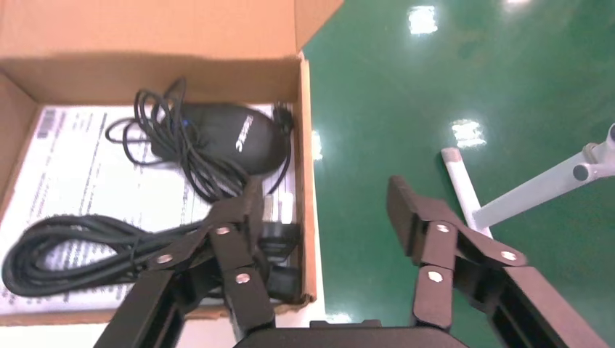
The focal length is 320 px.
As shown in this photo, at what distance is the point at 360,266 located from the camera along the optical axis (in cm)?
87.6

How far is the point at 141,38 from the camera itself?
241 mm

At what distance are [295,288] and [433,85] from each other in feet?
3.60

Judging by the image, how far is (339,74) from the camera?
3.649ft

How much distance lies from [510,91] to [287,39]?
3.903ft

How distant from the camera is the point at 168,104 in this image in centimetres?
24.7

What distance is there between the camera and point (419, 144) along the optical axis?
1033mm

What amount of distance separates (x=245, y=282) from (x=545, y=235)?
1.13 meters

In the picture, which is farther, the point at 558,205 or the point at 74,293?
the point at 558,205

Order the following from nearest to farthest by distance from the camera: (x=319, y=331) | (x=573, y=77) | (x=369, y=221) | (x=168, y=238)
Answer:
1. (x=319, y=331)
2. (x=168, y=238)
3. (x=369, y=221)
4. (x=573, y=77)

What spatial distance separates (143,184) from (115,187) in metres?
0.02

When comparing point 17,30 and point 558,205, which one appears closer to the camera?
point 17,30

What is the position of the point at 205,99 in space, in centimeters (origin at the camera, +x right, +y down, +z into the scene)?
(-9.1, -6.6, 28.3)

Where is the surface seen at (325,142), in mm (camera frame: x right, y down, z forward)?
(58, -102, 1011)

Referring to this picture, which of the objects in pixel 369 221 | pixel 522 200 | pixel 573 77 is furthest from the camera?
pixel 573 77

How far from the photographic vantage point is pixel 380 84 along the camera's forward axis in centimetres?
110.9

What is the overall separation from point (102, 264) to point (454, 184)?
0.98 meters

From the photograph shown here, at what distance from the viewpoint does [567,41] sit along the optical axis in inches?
49.92

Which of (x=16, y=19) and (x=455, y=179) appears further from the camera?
(x=455, y=179)

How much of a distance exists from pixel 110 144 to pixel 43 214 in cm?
7.0

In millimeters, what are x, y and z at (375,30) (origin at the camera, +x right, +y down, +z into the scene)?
(258, -542, 1199)

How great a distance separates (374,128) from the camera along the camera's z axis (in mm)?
1042

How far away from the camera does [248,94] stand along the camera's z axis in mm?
281
